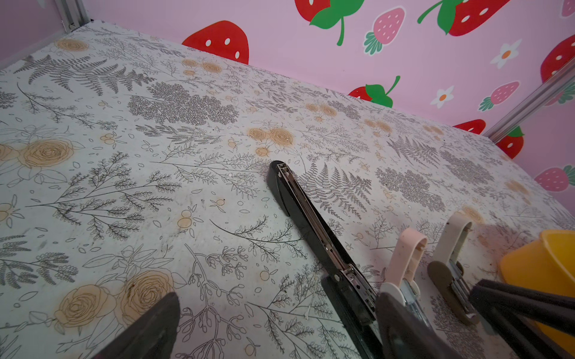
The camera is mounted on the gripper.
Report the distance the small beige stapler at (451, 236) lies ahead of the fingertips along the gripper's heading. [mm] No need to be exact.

115 millimeters

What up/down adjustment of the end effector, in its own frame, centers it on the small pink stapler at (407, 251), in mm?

41 millimeters down

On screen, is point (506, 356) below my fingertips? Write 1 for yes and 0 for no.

1

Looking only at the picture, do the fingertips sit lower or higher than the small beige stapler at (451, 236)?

lower

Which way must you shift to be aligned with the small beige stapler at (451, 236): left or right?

right

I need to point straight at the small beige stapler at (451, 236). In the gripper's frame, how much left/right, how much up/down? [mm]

196 millimeters to the right, 59 millimeters down

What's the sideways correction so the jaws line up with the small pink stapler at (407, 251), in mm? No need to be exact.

117 millimeters to the right

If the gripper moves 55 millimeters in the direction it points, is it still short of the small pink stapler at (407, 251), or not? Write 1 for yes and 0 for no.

1

